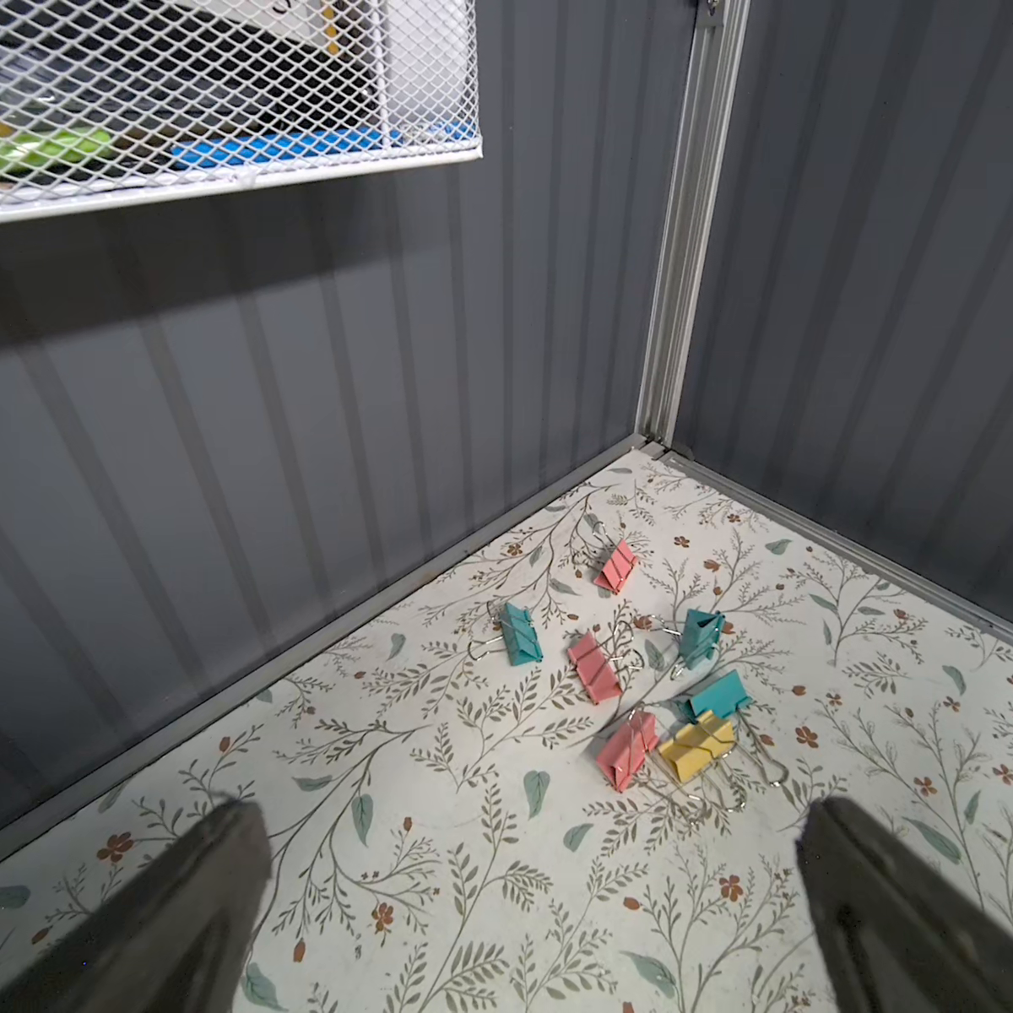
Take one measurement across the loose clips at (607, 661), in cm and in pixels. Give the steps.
Physical span ≈ 5.0 cm
Edges: (591, 631), (622, 689)
Span in pixels = √((622 − 591)² + (689 − 631)²) = 66 px
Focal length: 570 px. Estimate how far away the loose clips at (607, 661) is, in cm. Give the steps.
Depth = focal length × physical span / span in pixels = 570 × 5.0 / 66 = 43.2 cm
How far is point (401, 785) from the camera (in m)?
0.395
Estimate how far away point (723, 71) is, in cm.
54.7
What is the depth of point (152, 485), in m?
0.368
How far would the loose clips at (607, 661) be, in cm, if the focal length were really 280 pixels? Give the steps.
Depth = focal length × physical span / span in pixels = 280 × 5.0 / 66 = 21.2 cm
